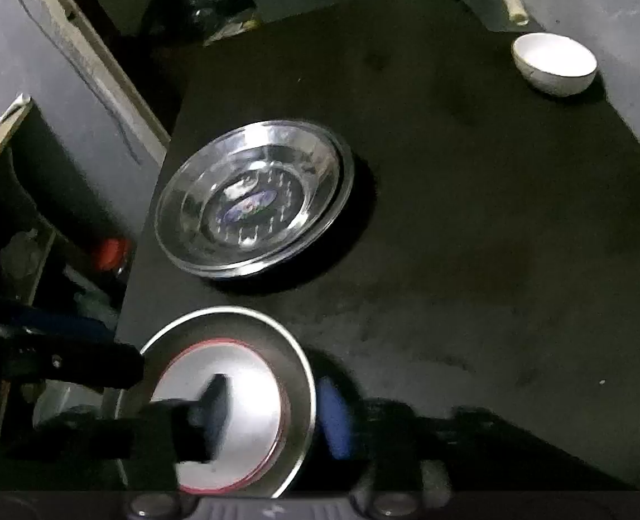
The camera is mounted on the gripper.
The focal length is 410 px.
Query: From where the camera is, is pixel (x=504, y=112) the more distant one compared to pixel (x=328, y=198)?
Result: Yes.
Query: Pixel (x=109, y=261) from pixel (x=199, y=142), distance?
Result: The vector from pixel (x=109, y=261) to pixel (x=199, y=142) has a length of 38.6in.
Query: Which one is closer to the lens, pixel (x=11, y=267) or pixel (x=264, y=94), in this image?
Result: Comparing pixel (x=11, y=267) with pixel (x=264, y=94), the nearer to the camera is pixel (x=264, y=94).
